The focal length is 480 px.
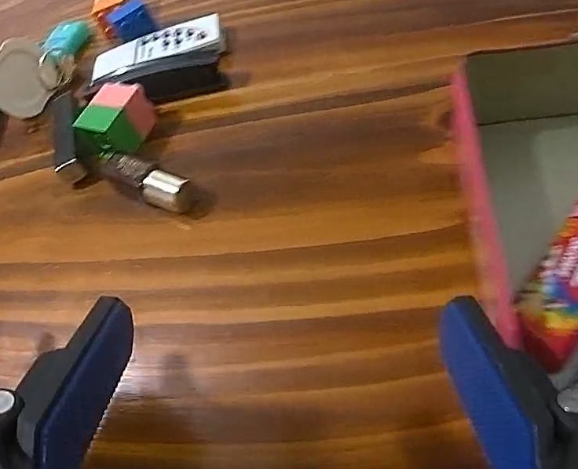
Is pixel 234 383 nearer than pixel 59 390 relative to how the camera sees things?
No

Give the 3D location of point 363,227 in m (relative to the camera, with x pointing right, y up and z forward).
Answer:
(0.036, 0.003, 0.233)

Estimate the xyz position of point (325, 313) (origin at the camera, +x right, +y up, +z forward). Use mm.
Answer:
(16, -36, 216)

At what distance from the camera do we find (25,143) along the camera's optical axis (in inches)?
13.05

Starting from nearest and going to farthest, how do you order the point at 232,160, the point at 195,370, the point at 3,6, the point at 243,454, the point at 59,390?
the point at 59,390 < the point at 243,454 < the point at 195,370 < the point at 232,160 < the point at 3,6

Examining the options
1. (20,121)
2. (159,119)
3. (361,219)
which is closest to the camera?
(361,219)

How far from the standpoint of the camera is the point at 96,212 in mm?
277

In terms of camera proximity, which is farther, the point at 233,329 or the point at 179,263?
the point at 179,263

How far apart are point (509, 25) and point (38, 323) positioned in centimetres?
35.2

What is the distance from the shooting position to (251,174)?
0.265 metres

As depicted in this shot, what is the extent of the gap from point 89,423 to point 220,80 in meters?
0.260

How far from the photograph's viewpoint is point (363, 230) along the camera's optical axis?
23.2 cm

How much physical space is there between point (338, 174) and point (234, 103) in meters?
0.091

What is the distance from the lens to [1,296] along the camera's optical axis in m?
0.260

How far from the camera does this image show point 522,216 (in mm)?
212

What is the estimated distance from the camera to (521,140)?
0.232 m

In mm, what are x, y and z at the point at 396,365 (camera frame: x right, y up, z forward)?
(45, -56, 196)

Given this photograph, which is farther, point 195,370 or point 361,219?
point 361,219

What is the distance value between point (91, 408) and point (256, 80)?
25.5 centimetres

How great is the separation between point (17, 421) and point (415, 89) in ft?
0.863

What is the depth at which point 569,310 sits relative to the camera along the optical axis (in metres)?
0.158

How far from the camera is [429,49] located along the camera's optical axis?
0.935 feet

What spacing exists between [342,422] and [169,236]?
134mm
